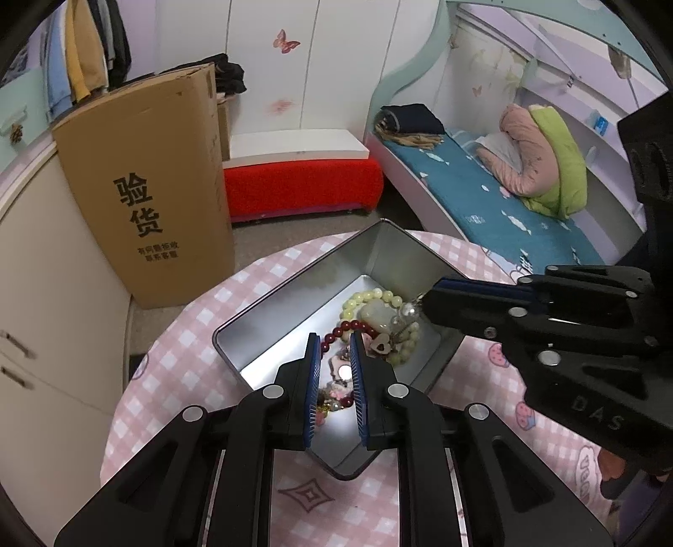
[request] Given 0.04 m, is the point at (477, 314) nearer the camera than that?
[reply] no
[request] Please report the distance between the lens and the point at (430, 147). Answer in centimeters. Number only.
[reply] 117.4
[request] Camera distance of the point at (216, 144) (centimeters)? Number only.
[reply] 69.0
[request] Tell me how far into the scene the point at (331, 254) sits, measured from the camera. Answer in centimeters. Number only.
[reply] 16.0
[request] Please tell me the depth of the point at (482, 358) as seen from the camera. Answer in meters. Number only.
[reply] 0.198
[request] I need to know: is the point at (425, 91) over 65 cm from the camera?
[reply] yes
